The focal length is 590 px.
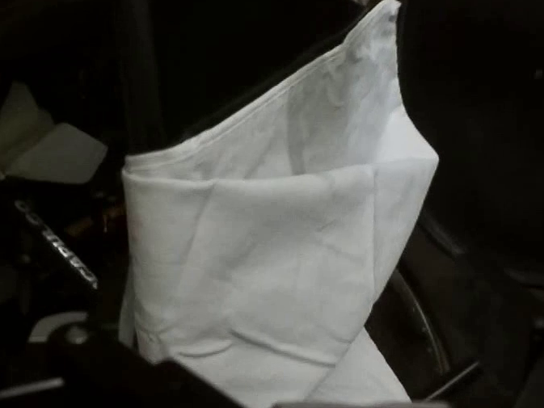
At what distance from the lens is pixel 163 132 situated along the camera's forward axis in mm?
236

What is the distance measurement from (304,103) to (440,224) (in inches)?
11.53

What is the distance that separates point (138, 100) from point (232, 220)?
0.074 meters

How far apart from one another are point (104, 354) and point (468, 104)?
1.668 ft

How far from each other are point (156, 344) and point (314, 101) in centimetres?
17.3

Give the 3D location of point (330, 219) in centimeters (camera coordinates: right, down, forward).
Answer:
(3.3, 0.9, 35.2)

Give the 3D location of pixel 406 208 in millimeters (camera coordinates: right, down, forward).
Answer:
(96, 3, 454)

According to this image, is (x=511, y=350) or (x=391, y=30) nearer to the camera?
(x=511, y=350)

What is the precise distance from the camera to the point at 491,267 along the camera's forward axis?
0.501 ft

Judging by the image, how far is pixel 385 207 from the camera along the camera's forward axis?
0.420 metres

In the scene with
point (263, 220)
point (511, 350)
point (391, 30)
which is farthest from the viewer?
point (391, 30)

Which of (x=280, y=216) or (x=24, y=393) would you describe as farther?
(x=280, y=216)

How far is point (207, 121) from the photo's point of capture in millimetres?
259

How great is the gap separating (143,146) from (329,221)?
0.147 meters

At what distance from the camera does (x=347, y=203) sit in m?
0.367

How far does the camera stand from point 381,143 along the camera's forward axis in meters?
0.501

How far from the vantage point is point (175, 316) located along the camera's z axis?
26.0 centimetres

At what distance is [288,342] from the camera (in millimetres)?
320

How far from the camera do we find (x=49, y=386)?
0.107m

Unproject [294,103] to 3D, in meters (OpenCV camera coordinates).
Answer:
(0.012, -0.055, 0.331)

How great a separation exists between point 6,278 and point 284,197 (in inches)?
45.25

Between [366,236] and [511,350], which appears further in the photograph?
[366,236]

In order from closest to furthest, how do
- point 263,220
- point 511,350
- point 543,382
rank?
point 543,382 → point 511,350 → point 263,220
